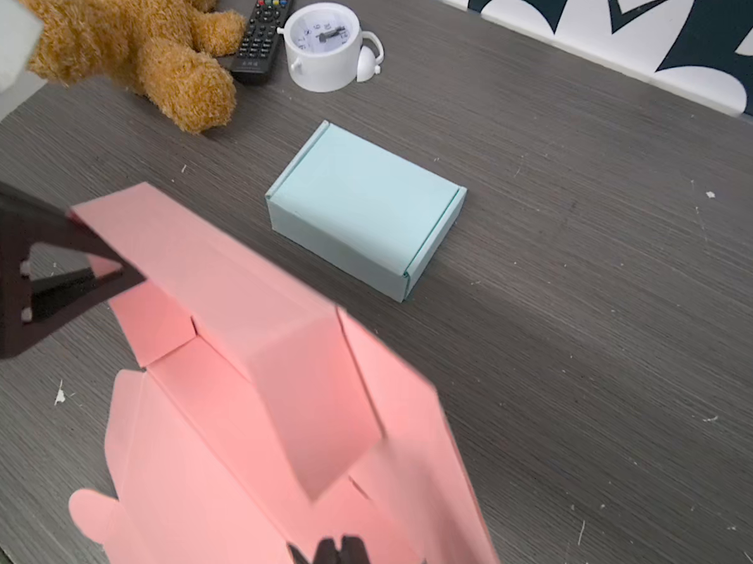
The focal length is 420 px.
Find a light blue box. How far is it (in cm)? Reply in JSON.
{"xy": [357, 203], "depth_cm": 38.0}
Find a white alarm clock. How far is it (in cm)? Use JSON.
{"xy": [332, 57], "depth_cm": 46.1}
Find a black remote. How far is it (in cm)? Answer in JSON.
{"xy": [273, 5], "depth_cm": 53.8}
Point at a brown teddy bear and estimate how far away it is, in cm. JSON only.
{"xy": [134, 26], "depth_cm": 44.4}
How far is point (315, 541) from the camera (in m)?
0.188
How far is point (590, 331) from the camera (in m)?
0.363
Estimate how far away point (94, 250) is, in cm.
20.7
